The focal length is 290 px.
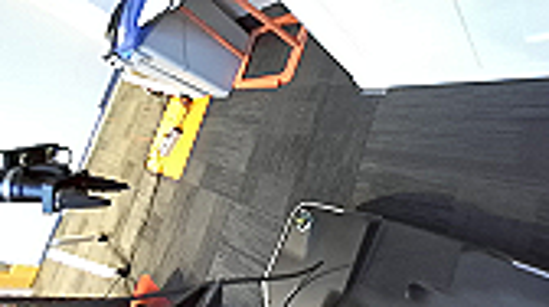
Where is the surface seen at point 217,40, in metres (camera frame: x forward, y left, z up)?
(1.666, 0.289, 0.670)

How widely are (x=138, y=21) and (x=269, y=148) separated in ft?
2.86

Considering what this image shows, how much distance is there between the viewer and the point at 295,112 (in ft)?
4.46

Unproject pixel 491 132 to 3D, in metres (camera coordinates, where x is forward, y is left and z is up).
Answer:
(0.820, -0.647, 0.067)

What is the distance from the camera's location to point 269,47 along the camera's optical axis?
64.75 inches

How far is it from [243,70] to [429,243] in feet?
4.64

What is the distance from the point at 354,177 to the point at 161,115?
5.960 feet

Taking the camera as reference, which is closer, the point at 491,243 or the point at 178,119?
the point at 491,243

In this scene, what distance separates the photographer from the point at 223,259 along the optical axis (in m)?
1.37

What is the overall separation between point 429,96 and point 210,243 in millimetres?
1176

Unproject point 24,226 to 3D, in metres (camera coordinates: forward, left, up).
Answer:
(1.710, 1.460, -0.430)

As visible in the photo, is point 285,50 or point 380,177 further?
point 285,50

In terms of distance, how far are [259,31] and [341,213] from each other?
1.39 m

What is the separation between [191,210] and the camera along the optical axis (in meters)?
1.68

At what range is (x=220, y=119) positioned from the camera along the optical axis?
177.6 cm

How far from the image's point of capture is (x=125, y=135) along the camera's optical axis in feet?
9.24

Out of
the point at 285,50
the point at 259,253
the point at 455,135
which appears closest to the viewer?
the point at 455,135

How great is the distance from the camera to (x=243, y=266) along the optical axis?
4.177 feet

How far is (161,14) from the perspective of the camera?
4.760 feet

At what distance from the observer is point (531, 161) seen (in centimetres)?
74.2

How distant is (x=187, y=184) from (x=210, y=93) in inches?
23.59

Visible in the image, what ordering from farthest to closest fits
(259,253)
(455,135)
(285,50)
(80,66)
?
1. (80,66)
2. (285,50)
3. (259,253)
4. (455,135)

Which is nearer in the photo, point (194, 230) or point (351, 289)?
point (351, 289)
